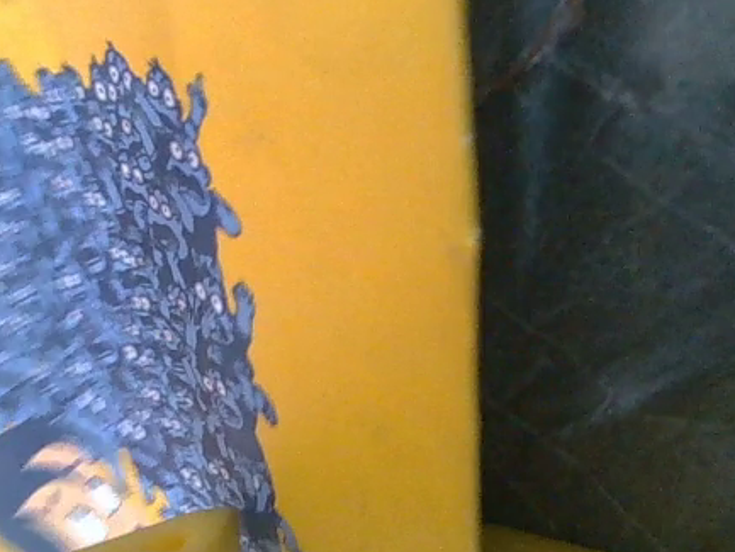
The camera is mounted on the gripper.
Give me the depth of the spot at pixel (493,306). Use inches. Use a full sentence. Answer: Seen from the camera, the spot at pixel (493,306) lies at a depth of 2.6 in.
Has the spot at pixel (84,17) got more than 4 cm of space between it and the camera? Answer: Yes
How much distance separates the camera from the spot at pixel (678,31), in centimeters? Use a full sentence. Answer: In camera coordinates, the spot at pixel (678,31) has a depth of 4.6 cm.
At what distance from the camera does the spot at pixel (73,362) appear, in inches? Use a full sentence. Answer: In this image, the depth of the spot at pixel (73,362) is roughly 4.0 in.
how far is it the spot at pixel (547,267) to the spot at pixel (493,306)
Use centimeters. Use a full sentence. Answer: The direct distance between the spot at pixel (547,267) and the spot at pixel (493,306) works out to 0.8 cm.
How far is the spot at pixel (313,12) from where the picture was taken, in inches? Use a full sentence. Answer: The distance between the lens and the spot at pixel (313,12) is 2.3 in.
